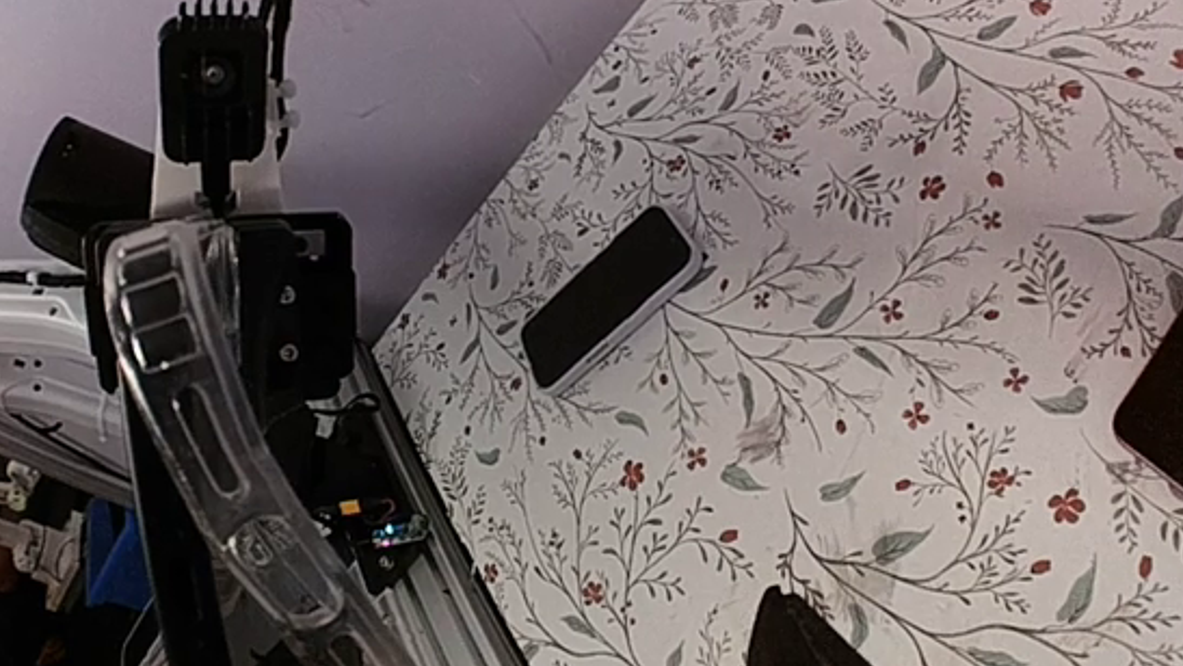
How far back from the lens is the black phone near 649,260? around 50.5 cm
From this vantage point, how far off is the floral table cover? around 41.9 cm
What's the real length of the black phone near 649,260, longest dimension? around 14.6 cm
